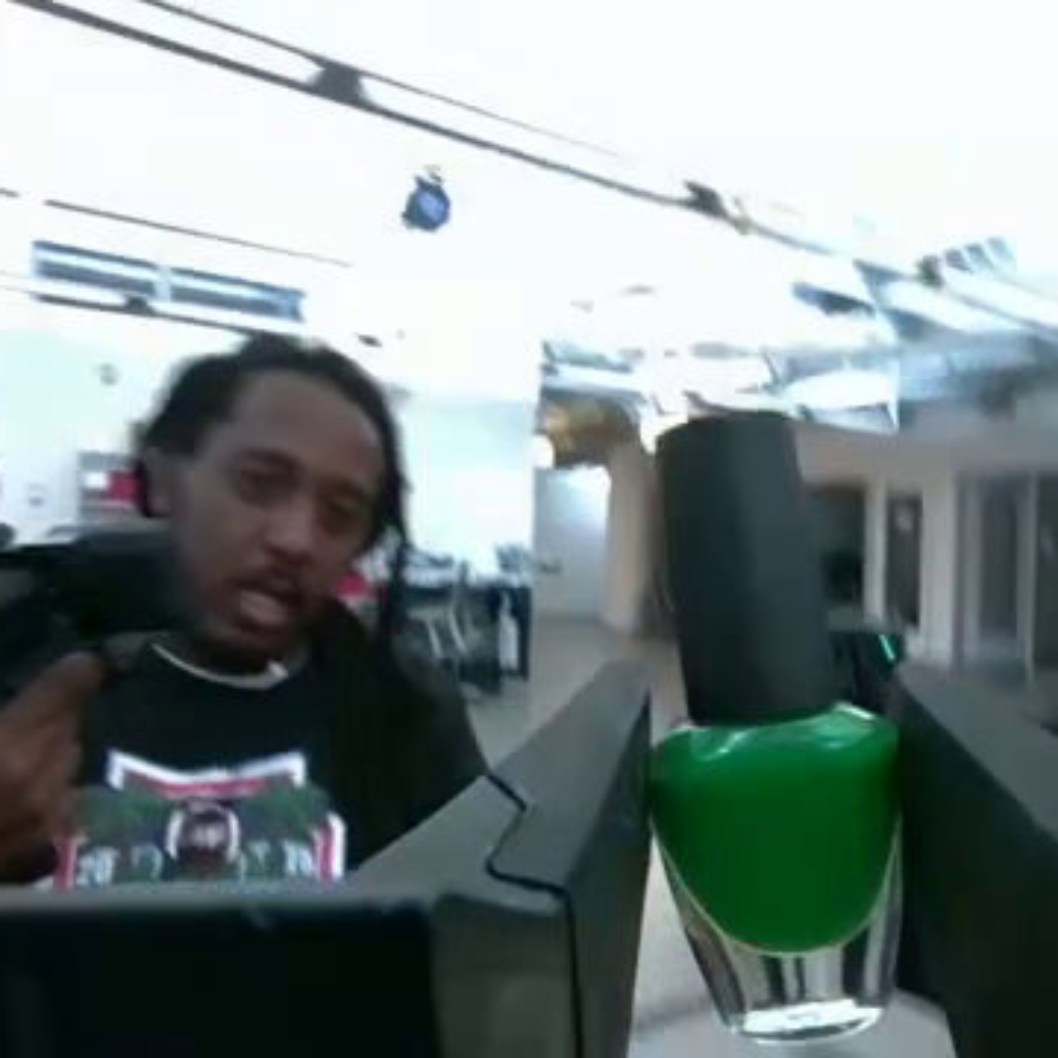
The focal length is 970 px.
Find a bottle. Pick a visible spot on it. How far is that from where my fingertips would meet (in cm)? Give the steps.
Where the fingertips would meet: pixel (758, 697), depth ≈ 10.9 cm
Bottle: pixel (777, 765), depth ≈ 8.9 cm
Forward = object depth − fingertip depth = 8.9 − 10.9 = -2.0 cm
Right of the fingertips ≈ 0.0 cm
Down from the fingertips ≈ 0.3 cm
Total distance = √(forward² + right² + down²) = √((-2.0)² + 0.0² + 0.3²) = 2.0 cm
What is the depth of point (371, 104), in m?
2.574
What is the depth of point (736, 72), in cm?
328.6
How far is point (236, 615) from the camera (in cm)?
57.4
